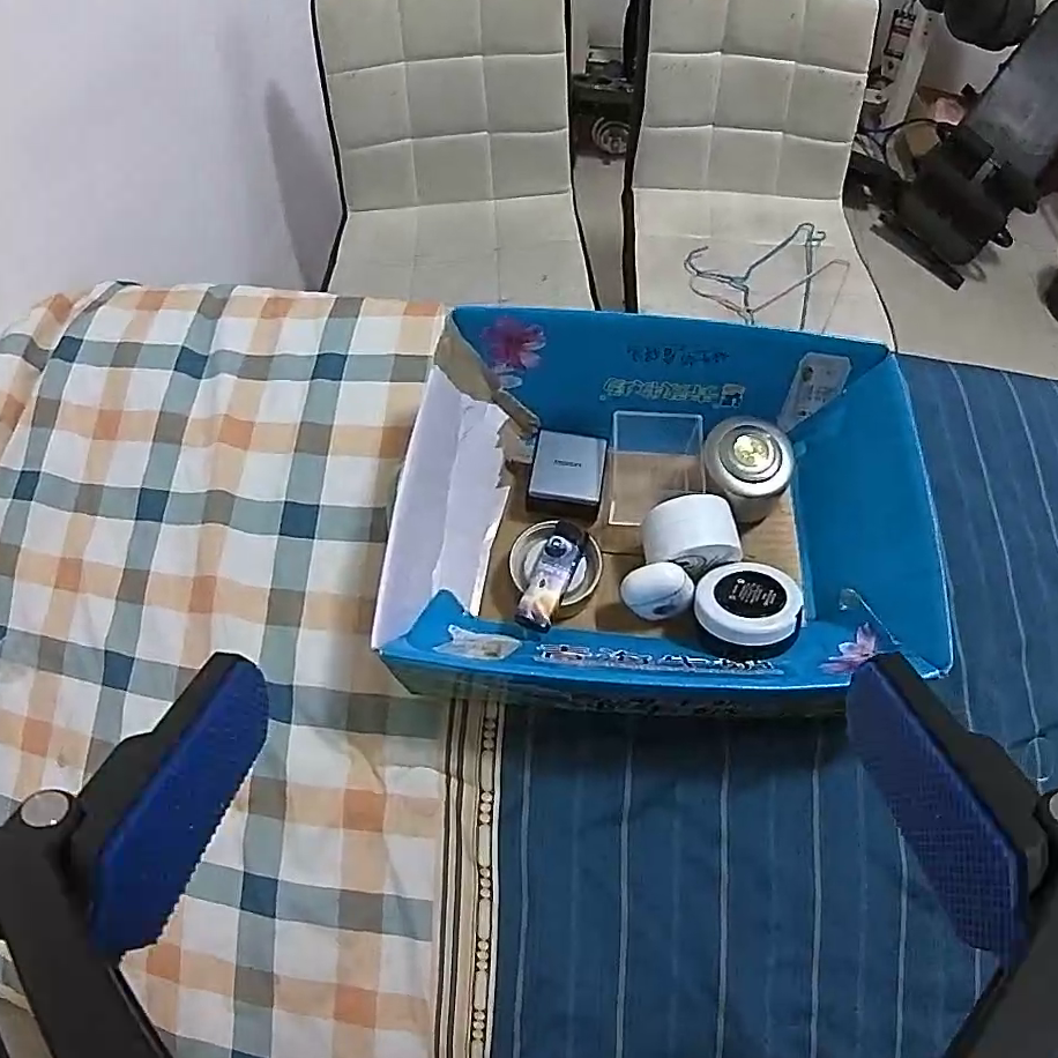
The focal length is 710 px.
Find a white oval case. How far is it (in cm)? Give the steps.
Position in the image: (654, 589)
Opposite edges: (620, 600), (694, 583)
Apparent size = √((694 − 620)² + (600 − 583)²) = 76 px
Physical size ≈ 5.1 cm
Distance from the camera = focal length × physical size ÷ apparent size = 710 × 5.1 ÷ 76 = 47.6 cm
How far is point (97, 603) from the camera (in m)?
0.488
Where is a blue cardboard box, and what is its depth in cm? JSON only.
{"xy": [877, 497], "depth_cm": 46.2}
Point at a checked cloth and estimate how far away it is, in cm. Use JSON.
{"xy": [146, 497], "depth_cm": 53.7}
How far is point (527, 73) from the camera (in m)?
1.016
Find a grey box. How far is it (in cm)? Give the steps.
Position in the image: (567, 468)
Opposite edges: (532, 466), (602, 477)
Apparent size = √((602 − 532)² + (477 − 466)²) = 71 px
Physical size ≈ 5.2 cm
Distance from the camera = focal length × physical size ÷ apparent size = 710 × 5.2 ÷ 71 = 52.0 cm
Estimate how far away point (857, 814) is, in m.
0.418
